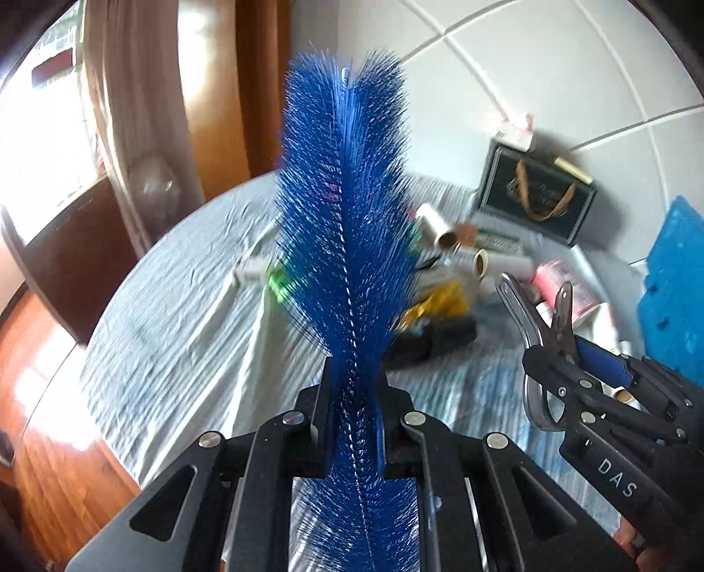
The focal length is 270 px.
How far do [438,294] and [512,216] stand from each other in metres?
0.392

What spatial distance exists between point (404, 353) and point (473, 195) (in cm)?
54.9

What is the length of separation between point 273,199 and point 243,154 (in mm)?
315

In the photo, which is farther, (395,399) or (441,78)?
(441,78)

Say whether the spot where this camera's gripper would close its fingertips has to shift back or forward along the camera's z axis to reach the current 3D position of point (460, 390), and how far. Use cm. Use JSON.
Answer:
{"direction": "forward", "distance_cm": 15.5}

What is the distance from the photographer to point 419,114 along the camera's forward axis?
58.4 cm

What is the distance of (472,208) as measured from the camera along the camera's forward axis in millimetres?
581

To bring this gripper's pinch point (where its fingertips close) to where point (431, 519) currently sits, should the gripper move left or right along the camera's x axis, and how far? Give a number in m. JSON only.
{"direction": "right", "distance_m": 0.017}

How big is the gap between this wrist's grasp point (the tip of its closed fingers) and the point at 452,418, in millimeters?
198

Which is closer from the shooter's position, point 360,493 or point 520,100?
point 360,493

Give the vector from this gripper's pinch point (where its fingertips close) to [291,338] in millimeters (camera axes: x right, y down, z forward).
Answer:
(-74, 16, 201)

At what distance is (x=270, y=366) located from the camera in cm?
30.2

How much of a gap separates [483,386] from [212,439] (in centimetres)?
30.7

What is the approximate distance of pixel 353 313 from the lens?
103 millimetres

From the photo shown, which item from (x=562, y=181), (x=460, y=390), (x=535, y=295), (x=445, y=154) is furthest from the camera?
(x=445, y=154)

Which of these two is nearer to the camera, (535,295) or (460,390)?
(460,390)

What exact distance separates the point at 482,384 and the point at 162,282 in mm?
520

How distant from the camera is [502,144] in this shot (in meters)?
0.447

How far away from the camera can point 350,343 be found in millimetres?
104

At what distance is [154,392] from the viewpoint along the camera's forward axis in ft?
0.860

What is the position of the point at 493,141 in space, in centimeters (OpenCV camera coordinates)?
(30.8, -34.0, 46.0)

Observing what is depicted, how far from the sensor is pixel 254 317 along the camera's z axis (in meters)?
0.351

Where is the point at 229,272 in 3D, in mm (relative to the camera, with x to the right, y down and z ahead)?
(-200, -41, 410)

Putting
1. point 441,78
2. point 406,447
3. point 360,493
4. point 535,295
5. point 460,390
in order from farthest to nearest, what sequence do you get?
point 441,78 → point 535,295 → point 460,390 → point 360,493 → point 406,447

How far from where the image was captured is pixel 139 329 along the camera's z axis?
0.324 meters

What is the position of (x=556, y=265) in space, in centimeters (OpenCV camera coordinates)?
(35.6, -5.5, 37.1)

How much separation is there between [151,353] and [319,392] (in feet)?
1.127
